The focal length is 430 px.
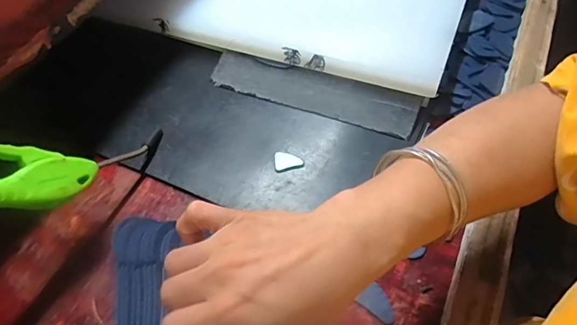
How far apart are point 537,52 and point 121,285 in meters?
0.50

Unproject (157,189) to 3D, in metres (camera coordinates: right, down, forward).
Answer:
(-0.132, 0.027, 0.432)

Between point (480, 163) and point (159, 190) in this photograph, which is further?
point (159, 190)

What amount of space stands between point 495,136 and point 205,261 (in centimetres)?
18.7

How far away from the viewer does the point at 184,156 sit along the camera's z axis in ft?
1.45

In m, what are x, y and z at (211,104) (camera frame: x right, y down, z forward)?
(-0.088, -0.066, 0.491)

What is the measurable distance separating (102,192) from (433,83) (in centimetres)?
36.2

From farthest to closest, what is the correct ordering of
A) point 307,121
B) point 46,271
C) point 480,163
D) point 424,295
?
point 307,121
point 46,271
point 424,295
point 480,163

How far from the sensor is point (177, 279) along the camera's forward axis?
0.792ft

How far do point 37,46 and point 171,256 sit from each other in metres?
0.26

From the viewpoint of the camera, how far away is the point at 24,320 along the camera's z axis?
368 mm

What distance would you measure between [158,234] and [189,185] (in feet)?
0.41

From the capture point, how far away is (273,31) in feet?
2.20

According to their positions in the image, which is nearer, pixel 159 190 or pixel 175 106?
pixel 159 190

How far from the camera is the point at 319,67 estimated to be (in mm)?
481

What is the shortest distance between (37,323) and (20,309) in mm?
23

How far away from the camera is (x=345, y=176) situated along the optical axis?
16.62 inches

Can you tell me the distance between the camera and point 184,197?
423 millimetres

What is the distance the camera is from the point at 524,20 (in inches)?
20.93

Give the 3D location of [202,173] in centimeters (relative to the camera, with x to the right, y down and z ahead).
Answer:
(-8.6, 1.1, 42.9)

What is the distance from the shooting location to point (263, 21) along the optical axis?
67.3cm

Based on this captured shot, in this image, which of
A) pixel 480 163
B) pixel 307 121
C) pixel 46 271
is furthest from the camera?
pixel 307 121

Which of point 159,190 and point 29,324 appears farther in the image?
point 159,190
